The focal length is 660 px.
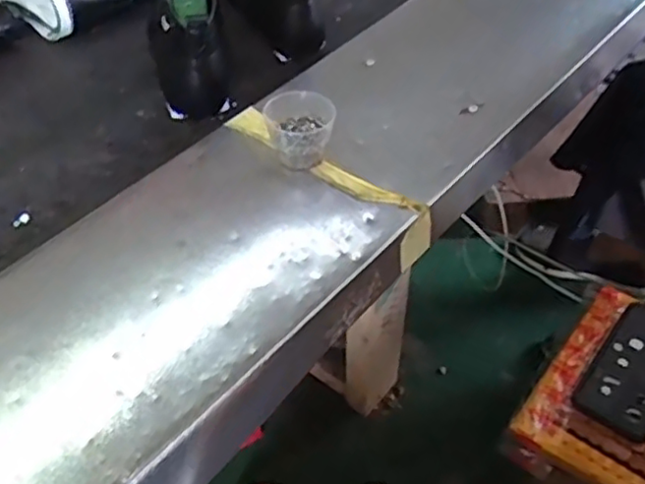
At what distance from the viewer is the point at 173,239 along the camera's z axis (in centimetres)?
55.6

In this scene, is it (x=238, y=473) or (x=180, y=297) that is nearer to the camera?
(x=180, y=297)

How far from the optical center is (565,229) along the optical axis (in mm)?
1508

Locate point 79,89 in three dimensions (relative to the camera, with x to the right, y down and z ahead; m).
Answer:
(-0.289, -0.181, 0.777)

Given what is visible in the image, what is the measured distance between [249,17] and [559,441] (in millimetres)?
629

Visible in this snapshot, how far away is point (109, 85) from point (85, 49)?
4.08 inches

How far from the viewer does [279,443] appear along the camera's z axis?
1.157 m

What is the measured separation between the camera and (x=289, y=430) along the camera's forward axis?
116.9 centimetres

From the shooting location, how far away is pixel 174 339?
1.625ft

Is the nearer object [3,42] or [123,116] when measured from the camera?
[123,116]

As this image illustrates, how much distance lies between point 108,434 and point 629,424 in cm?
52.4

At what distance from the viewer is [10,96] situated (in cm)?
77.1

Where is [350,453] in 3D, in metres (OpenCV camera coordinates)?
(0.050, 0.377, 1.185)

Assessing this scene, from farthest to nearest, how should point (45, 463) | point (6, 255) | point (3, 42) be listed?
point (3, 42)
point (6, 255)
point (45, 463)

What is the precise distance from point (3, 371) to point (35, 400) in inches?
1.46

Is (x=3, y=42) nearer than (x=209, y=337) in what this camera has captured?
No

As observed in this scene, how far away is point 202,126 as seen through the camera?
0.734 meters

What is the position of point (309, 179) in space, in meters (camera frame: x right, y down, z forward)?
(-0.012, -0.057, 0.609)

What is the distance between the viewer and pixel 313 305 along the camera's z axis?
51.1 cm

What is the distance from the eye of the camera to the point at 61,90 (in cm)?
77.7

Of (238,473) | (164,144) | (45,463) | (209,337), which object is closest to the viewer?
(45,463)

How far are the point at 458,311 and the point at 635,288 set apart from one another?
1.172 ft

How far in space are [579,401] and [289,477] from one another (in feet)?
1.934
